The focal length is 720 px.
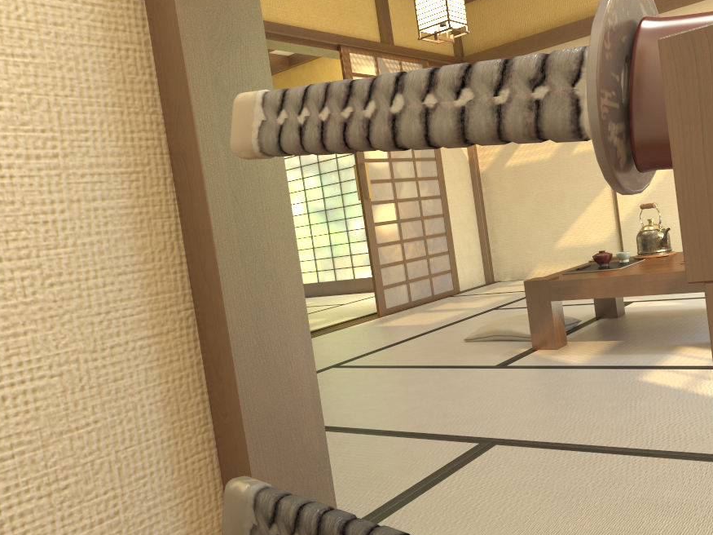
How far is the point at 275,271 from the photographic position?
4.06 feet

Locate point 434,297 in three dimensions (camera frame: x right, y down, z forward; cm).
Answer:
(73, 28, 672)

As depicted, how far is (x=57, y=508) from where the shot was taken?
0.98m

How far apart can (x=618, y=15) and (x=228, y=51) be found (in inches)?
39.5

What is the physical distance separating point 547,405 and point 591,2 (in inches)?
209

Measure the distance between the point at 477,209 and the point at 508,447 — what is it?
18.6 ft

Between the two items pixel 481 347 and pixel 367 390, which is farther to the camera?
pixel 481 347

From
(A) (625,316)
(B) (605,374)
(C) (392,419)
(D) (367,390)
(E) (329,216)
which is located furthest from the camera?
(E) (329,216)

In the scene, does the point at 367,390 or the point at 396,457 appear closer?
the point at 396,457

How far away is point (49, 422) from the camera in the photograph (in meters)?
0.98

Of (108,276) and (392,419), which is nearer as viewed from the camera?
(108,276)

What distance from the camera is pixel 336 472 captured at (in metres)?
2.16

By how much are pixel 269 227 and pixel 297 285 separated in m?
0.12

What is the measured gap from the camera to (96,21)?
3.59ft

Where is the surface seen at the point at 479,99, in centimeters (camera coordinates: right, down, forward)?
(6, -8, 33)

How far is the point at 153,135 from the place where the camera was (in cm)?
116

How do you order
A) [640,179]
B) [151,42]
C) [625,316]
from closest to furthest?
[640,179], [151,42], [625,316]

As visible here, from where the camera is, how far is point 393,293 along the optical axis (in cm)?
625

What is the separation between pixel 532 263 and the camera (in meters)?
7.46

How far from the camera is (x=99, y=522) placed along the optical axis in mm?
1023

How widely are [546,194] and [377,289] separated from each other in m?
2.30

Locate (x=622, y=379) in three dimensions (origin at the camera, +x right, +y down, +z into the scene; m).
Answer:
(1.02, 0.43, 2.79)

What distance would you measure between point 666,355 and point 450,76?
3050 millimetres
